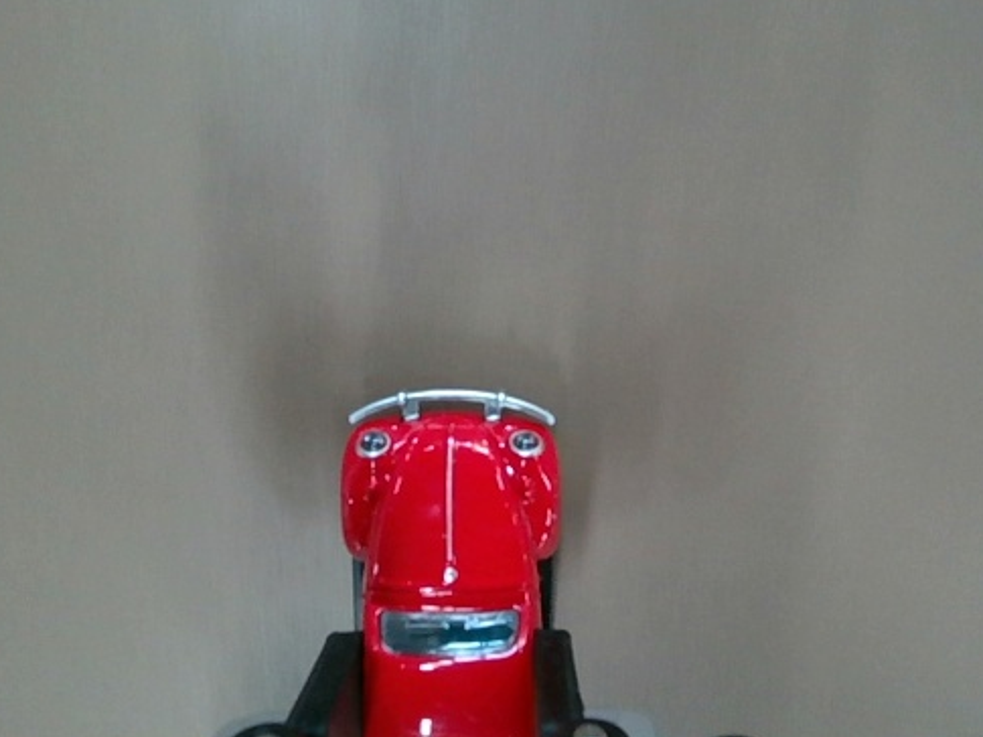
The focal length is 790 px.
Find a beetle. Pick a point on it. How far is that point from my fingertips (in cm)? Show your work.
Where the fingertips would meet: pixel (449, 676), depth ≈ 16.4 cm
Beetle: pixel (448, 490), depth ≈ 14.1 cm
Forward = object depth − fingertip depth = 14.1 − 16.4 = -2.3 cm
Right of the fingertips ≈ 0.1 cm
Down from the fingertips ≈ -4.2 cm
Distance = √(forward² + right² + down²) = √((-2.3)² + 0.1² + (-4.2)²) = 4.8 cm
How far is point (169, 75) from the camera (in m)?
0.15
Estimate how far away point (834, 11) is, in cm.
15.8
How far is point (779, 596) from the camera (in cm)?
17.8
